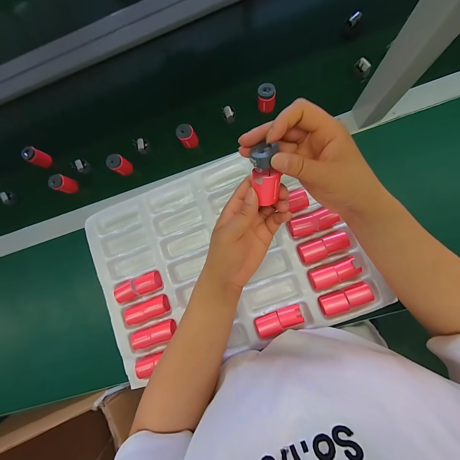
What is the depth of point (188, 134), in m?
0.408
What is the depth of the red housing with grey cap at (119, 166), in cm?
43.6
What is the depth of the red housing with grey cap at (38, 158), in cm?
46.3
